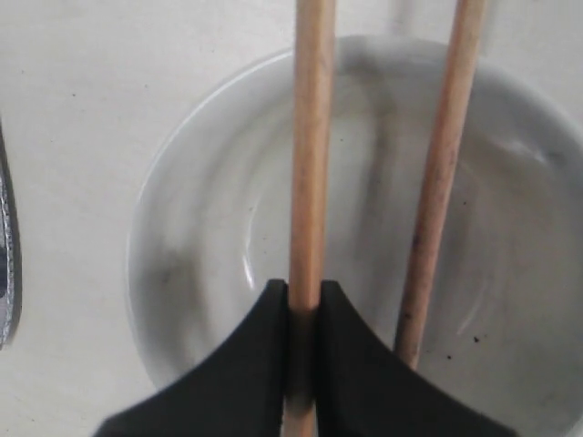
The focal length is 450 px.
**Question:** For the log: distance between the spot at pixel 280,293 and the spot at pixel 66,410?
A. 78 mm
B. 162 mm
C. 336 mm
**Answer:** B

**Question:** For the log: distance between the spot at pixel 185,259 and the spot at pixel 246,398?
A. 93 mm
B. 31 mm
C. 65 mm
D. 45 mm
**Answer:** A

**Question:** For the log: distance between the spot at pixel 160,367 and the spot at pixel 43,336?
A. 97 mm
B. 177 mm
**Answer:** A

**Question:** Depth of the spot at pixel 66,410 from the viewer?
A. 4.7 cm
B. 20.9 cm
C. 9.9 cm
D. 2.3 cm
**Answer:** B

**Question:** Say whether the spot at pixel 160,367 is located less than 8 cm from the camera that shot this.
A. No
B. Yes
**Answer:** A

